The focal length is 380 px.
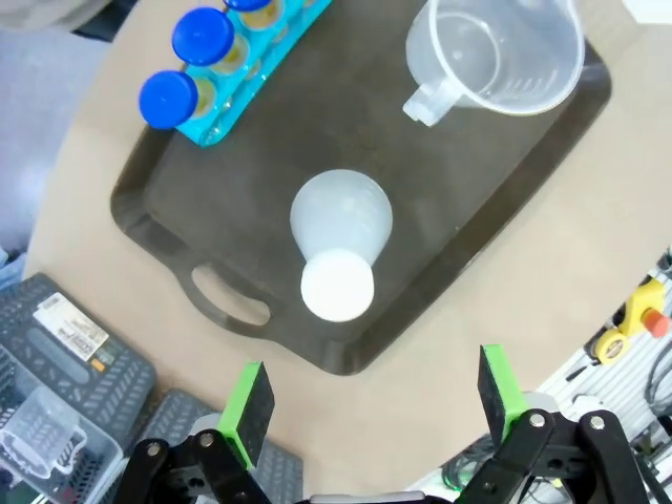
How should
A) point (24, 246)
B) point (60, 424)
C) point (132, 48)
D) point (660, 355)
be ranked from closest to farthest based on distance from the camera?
point (132, 48) < point (60, 424) < point (660, 355) < point (24, 246)

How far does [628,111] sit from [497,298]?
238mm

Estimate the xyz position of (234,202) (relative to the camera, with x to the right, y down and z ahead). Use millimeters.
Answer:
(-92, -49, 323)

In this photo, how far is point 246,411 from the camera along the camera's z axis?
11.3cm

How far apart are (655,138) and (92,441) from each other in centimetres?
84.9

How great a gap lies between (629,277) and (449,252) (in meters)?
0.24

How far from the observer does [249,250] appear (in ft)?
1.12

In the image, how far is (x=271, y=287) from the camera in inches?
13.99

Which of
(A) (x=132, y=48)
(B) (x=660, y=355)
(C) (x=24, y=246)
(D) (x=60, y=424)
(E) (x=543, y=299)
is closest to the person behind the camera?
(A) (x=132, y=48)

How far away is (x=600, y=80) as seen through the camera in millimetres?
252

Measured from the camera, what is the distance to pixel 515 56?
0.25m

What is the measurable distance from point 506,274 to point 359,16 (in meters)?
0.27

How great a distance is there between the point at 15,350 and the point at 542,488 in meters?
1.02

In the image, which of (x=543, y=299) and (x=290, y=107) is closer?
(x=290, y=107)

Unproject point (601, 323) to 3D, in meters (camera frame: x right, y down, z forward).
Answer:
(0.309, 0.077, 0.374)

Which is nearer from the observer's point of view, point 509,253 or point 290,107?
point 290,107

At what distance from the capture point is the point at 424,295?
0.33 metres

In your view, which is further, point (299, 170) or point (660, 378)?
point (660, 378)

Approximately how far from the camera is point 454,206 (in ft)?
1.05

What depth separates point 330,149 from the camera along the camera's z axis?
304 mm

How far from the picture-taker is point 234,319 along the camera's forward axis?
338mm

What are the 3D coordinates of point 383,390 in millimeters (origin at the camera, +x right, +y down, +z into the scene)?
(49, 146, 406)

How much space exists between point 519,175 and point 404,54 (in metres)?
0.14
